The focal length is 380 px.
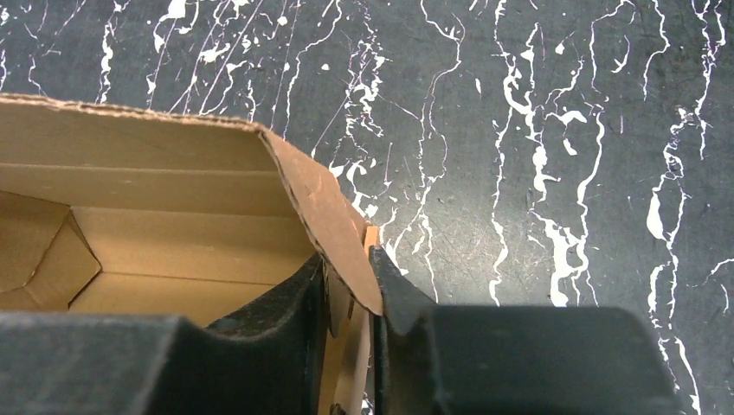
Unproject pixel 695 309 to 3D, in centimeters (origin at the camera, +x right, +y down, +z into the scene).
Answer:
(18.6, 5.6, 21.1)

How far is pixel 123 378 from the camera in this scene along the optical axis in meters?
0.037

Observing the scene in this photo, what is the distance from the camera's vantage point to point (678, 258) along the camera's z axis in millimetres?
216

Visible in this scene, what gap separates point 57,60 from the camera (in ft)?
0.883

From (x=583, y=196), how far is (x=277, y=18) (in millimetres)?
236

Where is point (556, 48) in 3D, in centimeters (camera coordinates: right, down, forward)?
(12.4, -10.7, 24.5)

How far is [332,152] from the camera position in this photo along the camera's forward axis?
0.796 feet

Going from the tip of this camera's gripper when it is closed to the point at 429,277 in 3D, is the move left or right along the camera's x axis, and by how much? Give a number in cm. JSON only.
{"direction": "right", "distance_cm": 4.5}

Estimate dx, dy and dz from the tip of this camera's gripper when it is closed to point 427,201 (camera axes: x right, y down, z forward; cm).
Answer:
(4.5, -2.3, 8.3)

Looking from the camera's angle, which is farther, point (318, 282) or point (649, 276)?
point (649, 276)

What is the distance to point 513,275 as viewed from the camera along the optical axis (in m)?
0.221

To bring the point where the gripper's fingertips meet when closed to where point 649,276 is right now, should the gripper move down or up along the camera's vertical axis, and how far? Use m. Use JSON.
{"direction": "down", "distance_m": 0.020}

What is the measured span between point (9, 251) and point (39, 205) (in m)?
0.026

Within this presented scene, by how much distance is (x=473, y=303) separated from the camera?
220 millimetres

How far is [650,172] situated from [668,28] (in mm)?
100

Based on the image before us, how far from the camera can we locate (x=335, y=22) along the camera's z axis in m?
0.259

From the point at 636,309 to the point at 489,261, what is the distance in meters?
0.087

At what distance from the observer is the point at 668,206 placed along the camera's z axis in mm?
222

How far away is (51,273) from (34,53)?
180 millimetres

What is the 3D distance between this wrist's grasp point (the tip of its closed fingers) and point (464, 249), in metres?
0.101

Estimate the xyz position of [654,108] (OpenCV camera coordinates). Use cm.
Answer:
(18.0, -6.5, 23.3)

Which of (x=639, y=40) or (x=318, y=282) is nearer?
(x=318, y=282)

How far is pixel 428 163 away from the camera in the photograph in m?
0.237

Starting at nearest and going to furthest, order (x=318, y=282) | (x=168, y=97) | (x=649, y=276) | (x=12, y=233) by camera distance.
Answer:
1. (x=318, y=282)
2. (x=12, y=233)
3. (x=649, y=276)
4. (x=168, y=97)

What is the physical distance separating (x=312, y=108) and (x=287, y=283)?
0.170 meters

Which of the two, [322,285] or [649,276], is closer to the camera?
[322,285]

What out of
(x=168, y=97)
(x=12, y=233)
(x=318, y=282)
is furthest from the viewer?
(x=168, y=97)
